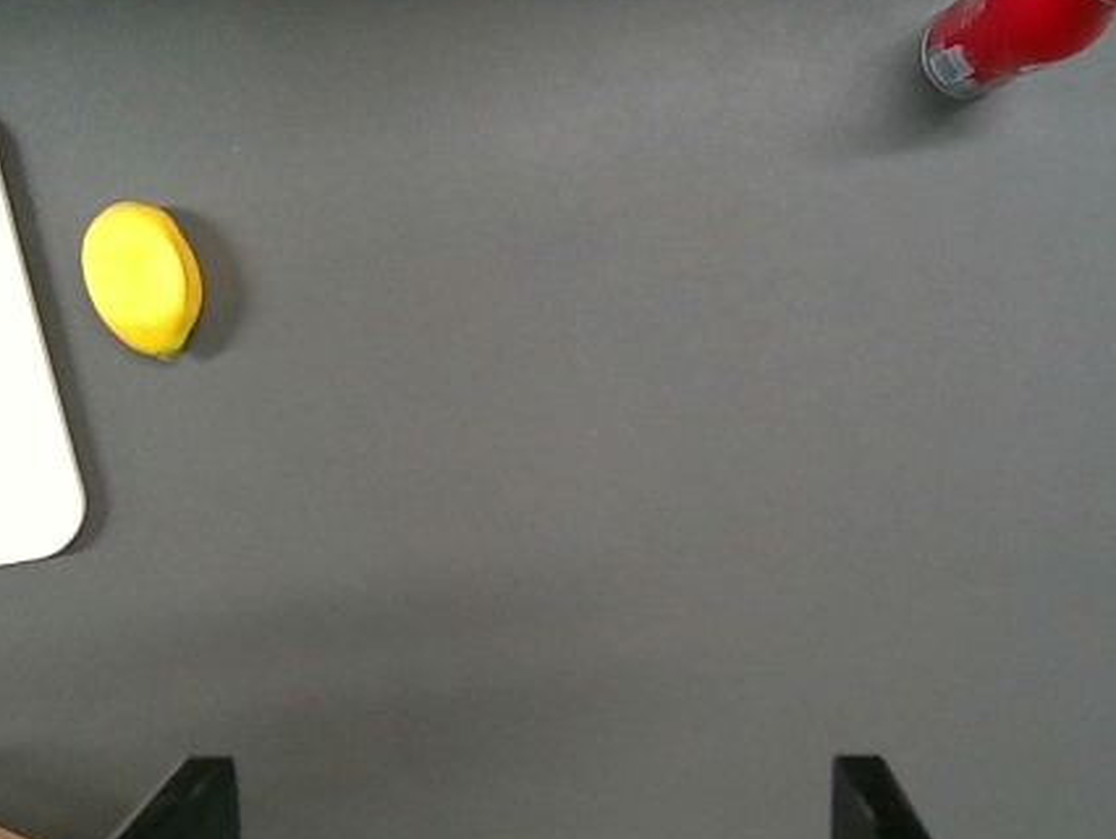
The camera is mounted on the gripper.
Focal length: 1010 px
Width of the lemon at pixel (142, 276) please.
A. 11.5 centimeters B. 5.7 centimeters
B
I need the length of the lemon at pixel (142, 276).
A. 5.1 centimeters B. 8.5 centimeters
B
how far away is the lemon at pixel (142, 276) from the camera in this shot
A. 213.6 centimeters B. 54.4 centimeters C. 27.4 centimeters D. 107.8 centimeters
B
